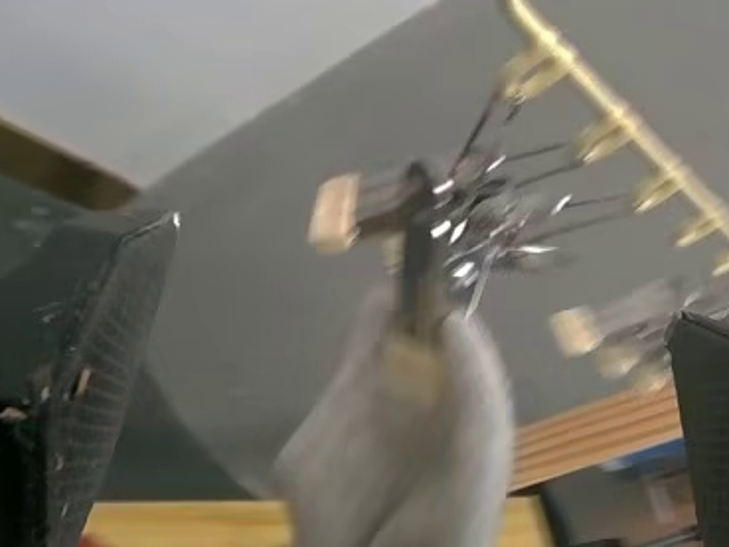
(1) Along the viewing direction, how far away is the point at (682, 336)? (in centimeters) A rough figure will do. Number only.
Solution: 10
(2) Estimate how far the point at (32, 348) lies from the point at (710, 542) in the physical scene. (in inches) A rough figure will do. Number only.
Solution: 3
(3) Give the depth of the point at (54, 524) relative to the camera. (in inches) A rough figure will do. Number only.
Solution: 3
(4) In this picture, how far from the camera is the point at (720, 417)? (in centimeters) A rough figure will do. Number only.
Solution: 9
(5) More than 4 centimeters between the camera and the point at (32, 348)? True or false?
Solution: True.
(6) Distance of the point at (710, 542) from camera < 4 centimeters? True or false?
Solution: False.
